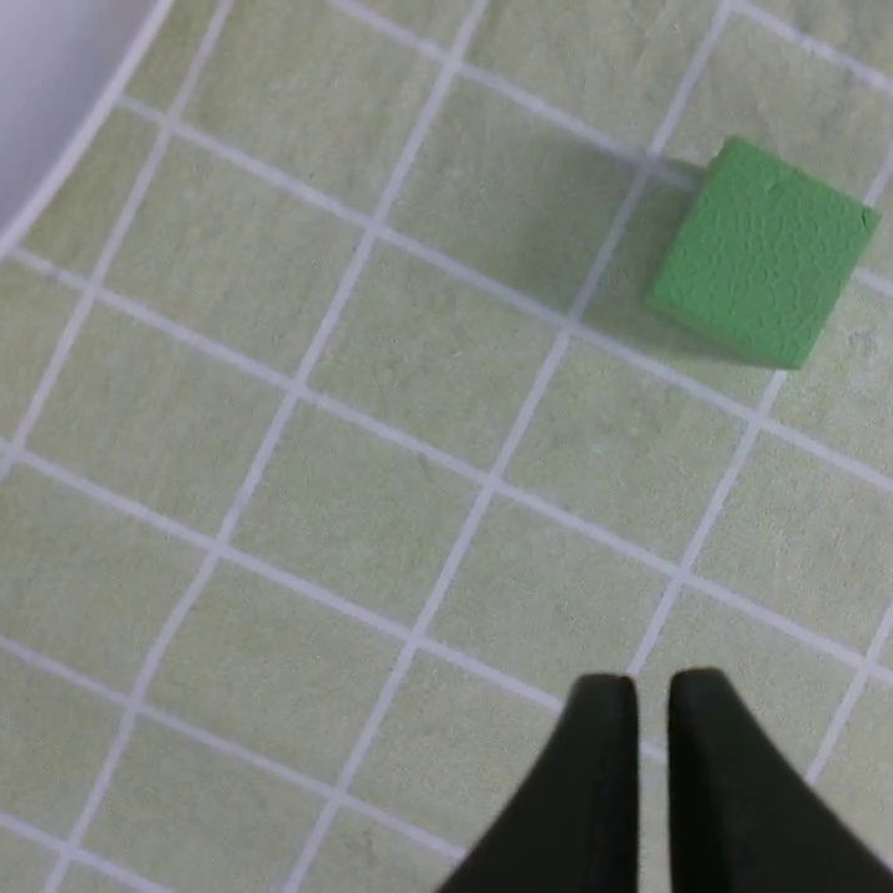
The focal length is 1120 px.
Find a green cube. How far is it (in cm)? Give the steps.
Position in the image: (773, 237)
Opposite edges: (717, 342), (805, 174)
Apparent size = sqrt((805 - 717)^2 + (342 - 174)^2) = 190 px
Physical size ≈ 3.7 cm
Distance from the camera = focal length * physical size / apparent size = 1120 * 3.7 / 190 = 21.8 cm
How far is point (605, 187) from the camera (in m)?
0.26
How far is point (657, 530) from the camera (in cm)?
26.3
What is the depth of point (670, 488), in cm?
26.2
